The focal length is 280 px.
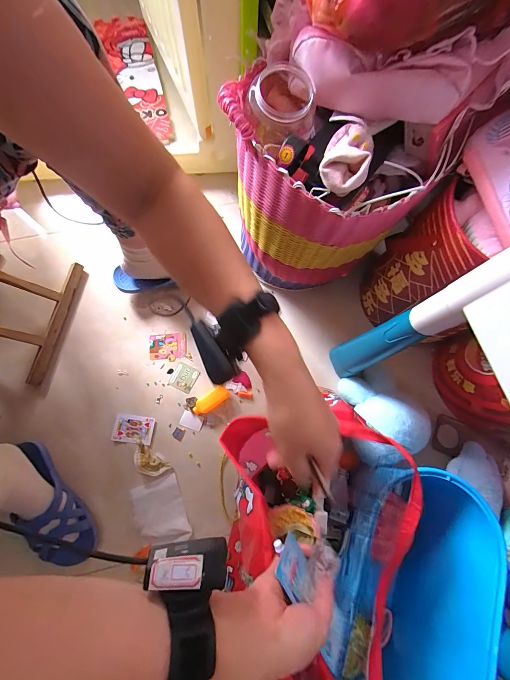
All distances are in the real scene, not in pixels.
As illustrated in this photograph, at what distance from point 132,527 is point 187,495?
117 millimetres

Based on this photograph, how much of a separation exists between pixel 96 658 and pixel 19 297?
2.494ft

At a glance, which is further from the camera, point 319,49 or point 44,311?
point 44,311

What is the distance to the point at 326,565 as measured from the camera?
0.35 meters

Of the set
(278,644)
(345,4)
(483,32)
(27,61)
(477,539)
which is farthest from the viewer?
(477,539)

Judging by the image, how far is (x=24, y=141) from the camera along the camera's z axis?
196 millimetres

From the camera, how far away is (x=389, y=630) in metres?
0.55

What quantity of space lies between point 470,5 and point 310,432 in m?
0.50

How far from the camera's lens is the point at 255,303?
249 mm

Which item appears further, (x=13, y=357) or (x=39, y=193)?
(x=39, y=193)

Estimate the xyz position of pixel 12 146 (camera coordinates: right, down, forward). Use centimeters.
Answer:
(-27.5, -21.9, 30.4)

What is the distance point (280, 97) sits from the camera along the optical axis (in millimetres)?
497

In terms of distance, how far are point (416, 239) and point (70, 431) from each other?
786 millimetres

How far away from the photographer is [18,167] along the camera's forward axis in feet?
1.10

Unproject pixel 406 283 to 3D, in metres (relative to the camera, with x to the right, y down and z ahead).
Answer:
(0.290, -0.111, 0.554)

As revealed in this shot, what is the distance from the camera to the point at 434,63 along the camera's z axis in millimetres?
358

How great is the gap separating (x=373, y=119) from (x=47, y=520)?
0.88 m

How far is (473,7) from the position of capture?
316 mm

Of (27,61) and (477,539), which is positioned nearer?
(27,61)

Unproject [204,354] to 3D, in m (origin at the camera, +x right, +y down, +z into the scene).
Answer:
(-0.053, 0.015, 0.294)

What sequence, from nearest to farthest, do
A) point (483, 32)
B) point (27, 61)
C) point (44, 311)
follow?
point (27, 61) → point (483, 32) → point (44, 311)

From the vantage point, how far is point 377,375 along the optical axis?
0.67 m

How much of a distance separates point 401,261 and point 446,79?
0.26 m
